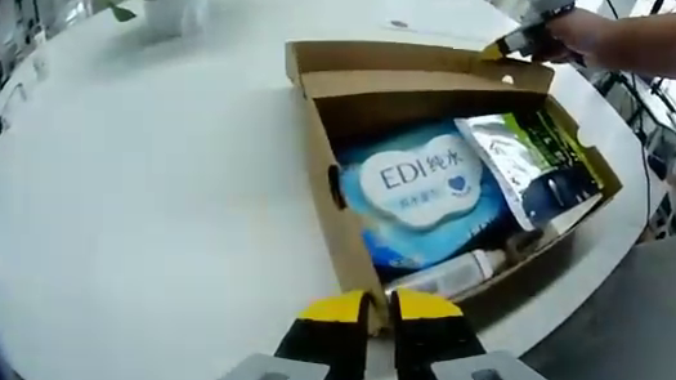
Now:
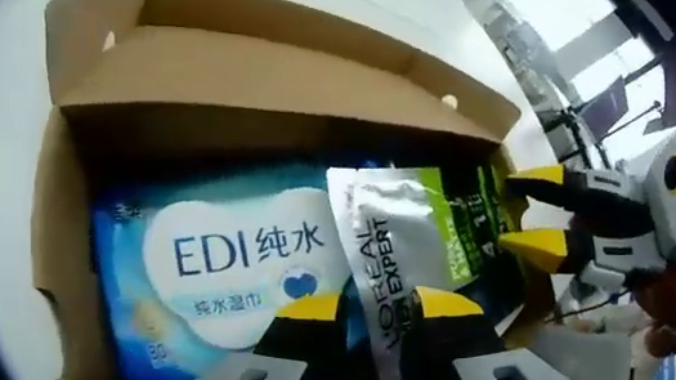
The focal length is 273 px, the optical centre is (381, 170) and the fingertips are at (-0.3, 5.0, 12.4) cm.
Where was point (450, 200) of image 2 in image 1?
[524, 129]
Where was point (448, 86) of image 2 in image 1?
[503, 71]
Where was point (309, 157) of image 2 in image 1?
[438, 120]
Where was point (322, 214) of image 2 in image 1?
[457, 145]
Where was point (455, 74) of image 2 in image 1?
[505, 61]
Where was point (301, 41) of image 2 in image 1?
[399, 67]
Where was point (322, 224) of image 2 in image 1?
[458, 150]
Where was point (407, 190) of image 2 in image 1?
[498, 125]
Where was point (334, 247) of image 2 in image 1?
[469, 160]
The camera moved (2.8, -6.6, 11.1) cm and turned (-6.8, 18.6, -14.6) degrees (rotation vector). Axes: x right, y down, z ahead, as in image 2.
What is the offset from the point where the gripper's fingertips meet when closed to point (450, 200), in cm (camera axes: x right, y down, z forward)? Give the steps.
In image 1: (524, 129)
Lens distortion: noticeable, but triangulation still works here
With the camera's turn undone = (524, 129) rotated by (6.8, -18.6, 14.6) degrees = (435, 125)
Parallax in y = 125 − 200 = -75 px
Pixels from centre = 125 − 170 = -45 px
Depth = (focal length × move down − pixels from centre × move ahead) / parallax = (273 × (-6.6) − (-45) × 11.1) / (-75) = (-1801.8 − (-499.5)) / (-75) = -1302.3 / (-75) = 17.4 cm
Right of the camera = (x − centre x) × depth / focal length = (450 − 381) × 17.4 / 273 = 4.4 cm
Down from the camera = (y − centre y) × depth / focal length = (200 − 170) × 17.4 / 273 = 1.9 cm
From the fingertips = (right, down, depth) − fingertips = (4.4, 1.9, 17.4) − (-0.3, 5.0, 12.4) = (4.7, -3.1, 5.0) cm
Is that point where the fingertips would close? no
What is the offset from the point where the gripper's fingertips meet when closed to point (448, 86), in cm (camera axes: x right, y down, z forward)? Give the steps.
In image 1: (503, 71)
Lens distortion: too large to triangulate
Estimated depth ≈ 27.7 cm
Right of the camera ≈ 7.2 cm
Down from the camera ≈ -9.0 cm
From the fingertips = (right, down, depth) − fingertips = (7.2, -9.0, 27.7) − (-0.3, 5.0, 12.4) = (7.5, -14.0, 15.3) cm
Is that point where the fingertips would close? no
